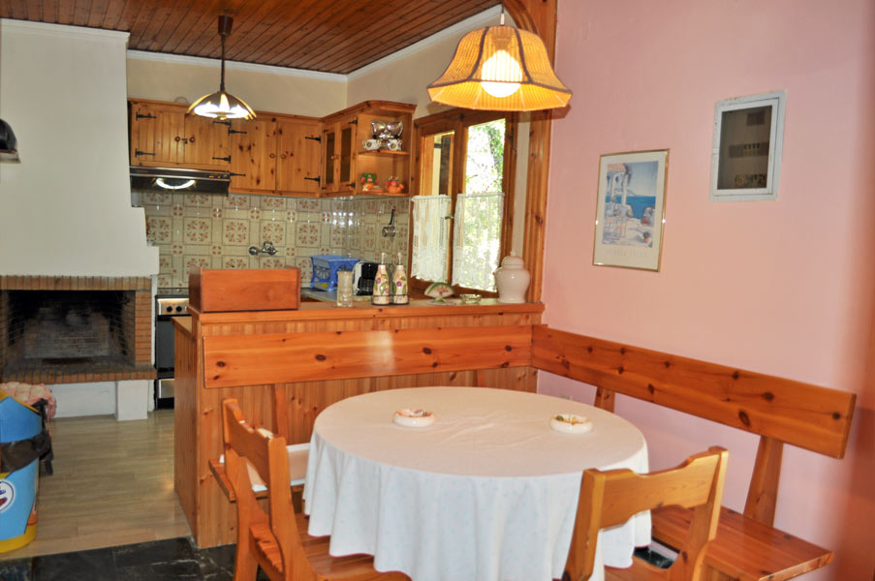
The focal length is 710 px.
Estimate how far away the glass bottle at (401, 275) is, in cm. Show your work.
Endpoints: (400, 252), (400, 304)
True size ≈ 24.1 cm
Size in pixels = 304 - 252 = 52 px
Depth = focal length × true size / size in pixels = 710 × 24.1 / 52 = 329.1 cm
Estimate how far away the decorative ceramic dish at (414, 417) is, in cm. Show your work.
Endpoints: (393, 418), (435, 418)
True size ≈ 12.9 cm
Size in pixels = 435 - 393 = 42 px
Depth = focal length × true size / size in pixels = 710 × 12.9 / 42 = 218.1 cm
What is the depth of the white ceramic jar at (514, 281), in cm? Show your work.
Endpoints: (512, 253), (512, 303)
True size ≈ 25.1 cm
Size in pixels = 303 - 253 = 50 px
Depth = focal length × true size / size in pixels = 710 × 25.1 / 50 = 356.4 cm
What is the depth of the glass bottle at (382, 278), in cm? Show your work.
Endpoints: (381, 253), (381, 305)
True size ≈ 23.9 cm
Size in pixels = 305 - 253 = 52 px
Depth = focal length × true size / size in pixels = 710 × 23.9 / 52 = 326.3 cm
